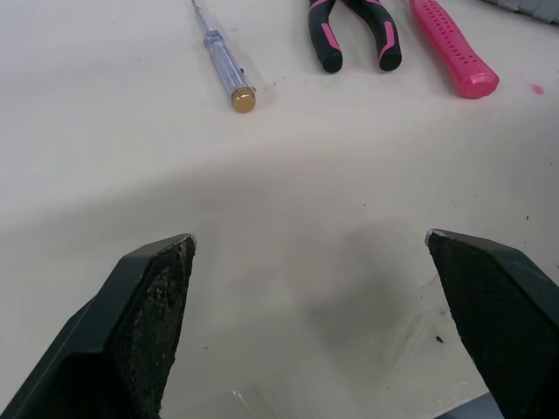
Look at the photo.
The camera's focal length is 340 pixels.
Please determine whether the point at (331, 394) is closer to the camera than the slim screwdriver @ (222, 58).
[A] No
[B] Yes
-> B
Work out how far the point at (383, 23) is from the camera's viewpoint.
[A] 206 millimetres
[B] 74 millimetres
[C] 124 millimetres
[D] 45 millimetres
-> A
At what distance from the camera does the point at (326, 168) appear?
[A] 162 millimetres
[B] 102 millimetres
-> A
